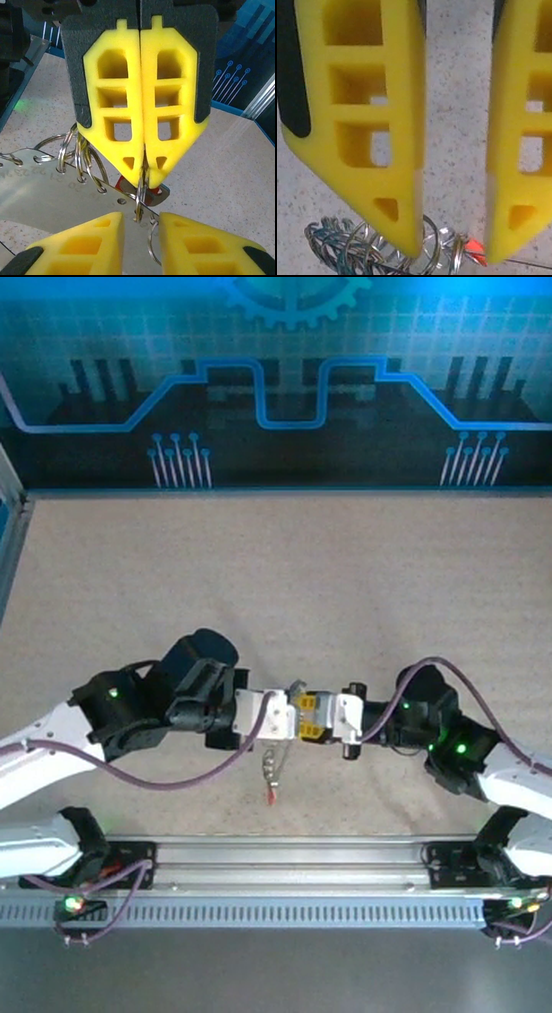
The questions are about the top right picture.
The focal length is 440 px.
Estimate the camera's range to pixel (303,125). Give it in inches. It's 3.4 inches away.
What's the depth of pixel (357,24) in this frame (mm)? Pixel (357,24) sits about 87 millimeters away.
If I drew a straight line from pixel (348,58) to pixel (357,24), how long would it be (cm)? Somewhere around 1.0 centimeters.
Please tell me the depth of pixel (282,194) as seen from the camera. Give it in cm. Estimated at 37.7 centimeters.
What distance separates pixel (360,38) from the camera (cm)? Maybe 9.1 centimeters.
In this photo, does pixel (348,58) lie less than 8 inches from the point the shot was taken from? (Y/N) Y
